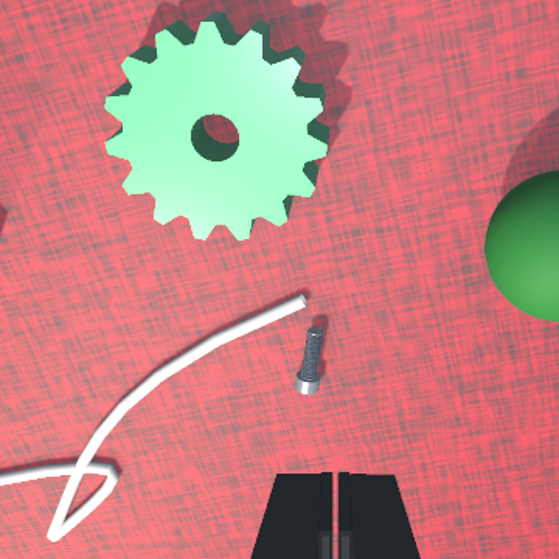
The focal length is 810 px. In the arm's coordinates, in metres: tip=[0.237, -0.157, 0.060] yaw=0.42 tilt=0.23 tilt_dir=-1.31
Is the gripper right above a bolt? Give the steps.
Bolt: at (309, 364)
Where the gripper would land: (351, 216)
Error right in the image ≈ -0.012 m
Error up in the image ≈ -0.046 m
Image right, in the arm's axes = (cos(yaw), sin(yaw)) = (cos(0.42), sin(0.42)) = (0.913, 0.408)
Image up, in the arm's axes = (-sin(yaw), cos(yaw)) = (-0.408, 0.913)
Move = error right * image right + error up * image up = -0.012 * (0.913, 0.408) + (-0.046) * (-0.408, 0.913) = (0.008, -0.047) m
Target = tip + move = (0.237, -0.157) + (0.008, -0.047) = (0.245, -0.204) m
Distance to move = sqrt(0.008^2 + (-0.047)^2) = 0.048 m
Lined up (within 0.02 m)? 0.048 >= 0.02, so no
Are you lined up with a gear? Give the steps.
Gear: at (235, 92)
Where the gripper would land: (351, 216)
Error right in the image ≈ -0.029 m
Error up in the image ≈ 0.039 m
Image right, in the arm's axes = (cos(yaw), sin(yaw)) = (cos(0.42), sin(0.42)) = (0.913, 0.408)
Image up, in the arm's axes = (-sin(yaw), cos(yaw)) = (-0.408, 0.913)
Move = error right * image right + error up * image up = -0.029 * (0.913, 0.408) + 0.039 * (-0.408, 0.913) = (-0.042, 0.024) m
Target = tip + move = (0.237, -0.157) + (-0.042, 0.024) = (0.195, -0.133) m
Distance to move = sqrt((-0.042)^2 + 0.024^2) = 0.048 m
Lined up (within 0.02 m)? 0.048 >= 0.02, so no
